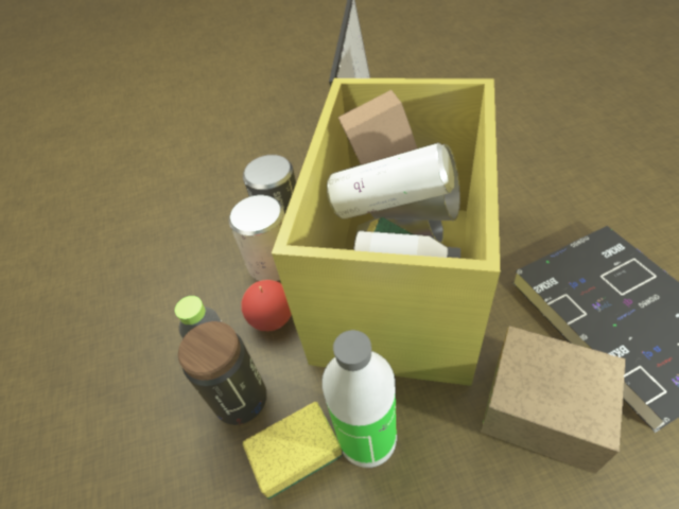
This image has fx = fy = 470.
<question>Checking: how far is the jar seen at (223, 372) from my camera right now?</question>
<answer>470 mm</answer>
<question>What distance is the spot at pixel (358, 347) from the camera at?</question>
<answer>378 mm</answer>
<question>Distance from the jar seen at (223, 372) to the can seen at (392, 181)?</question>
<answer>260 mm</answer>
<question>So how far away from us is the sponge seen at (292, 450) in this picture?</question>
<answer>505 mm</answer>
